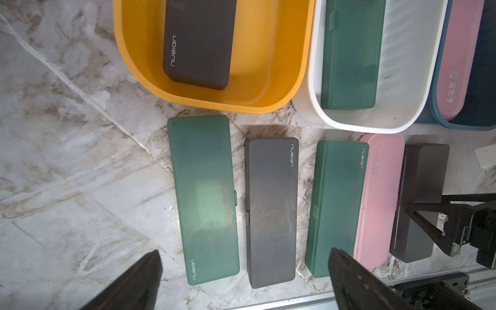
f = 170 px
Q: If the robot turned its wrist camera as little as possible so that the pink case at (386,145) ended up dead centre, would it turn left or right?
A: right
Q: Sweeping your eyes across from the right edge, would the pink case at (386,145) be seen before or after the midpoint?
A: before
